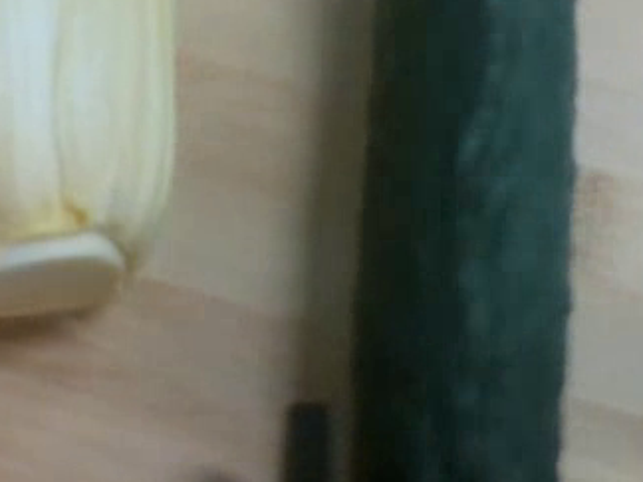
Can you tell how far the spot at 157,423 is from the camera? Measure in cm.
Depth: 22.0 centimetres.
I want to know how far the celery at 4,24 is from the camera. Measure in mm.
The camera is 195 millimetres from the celery at 4,24.
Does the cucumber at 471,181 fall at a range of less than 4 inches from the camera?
no
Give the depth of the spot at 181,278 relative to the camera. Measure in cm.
Estimated at 22.9 centimetres.
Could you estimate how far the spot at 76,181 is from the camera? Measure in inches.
The spot at 76,181 sits about 7.6 inches away.
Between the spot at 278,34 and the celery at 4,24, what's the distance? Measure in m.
0.067 metres or so.
